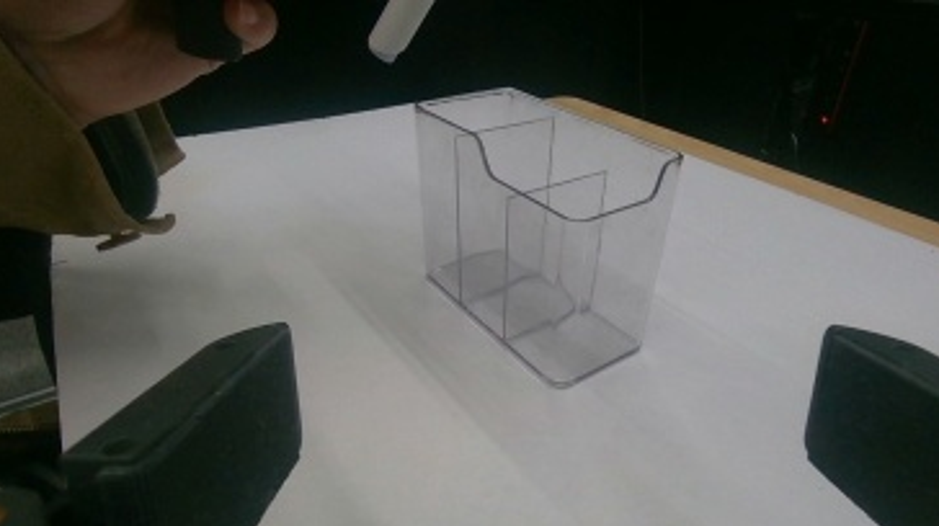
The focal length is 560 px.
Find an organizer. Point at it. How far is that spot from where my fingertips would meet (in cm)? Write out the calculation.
Where the fingertips would meet: pixel (533, 341), depth ≈ 11.2 cm
Organizer: pixel (553, 274), depth ≈ 23.1 cm
Forward = object depth - fingertip depth = 23.1 - 11.2 = 11.9 cm
Right of the fingertips ≈ 1.7 cm
Down from the fingertips ≈ -2.1 cm
Total distance = √(forward² + right² + down²) = √(11.9² + 1.7² + (-2.1)²) = 12.2 cm
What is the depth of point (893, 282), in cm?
35.3
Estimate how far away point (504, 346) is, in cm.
28.9
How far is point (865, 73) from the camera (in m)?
1.795
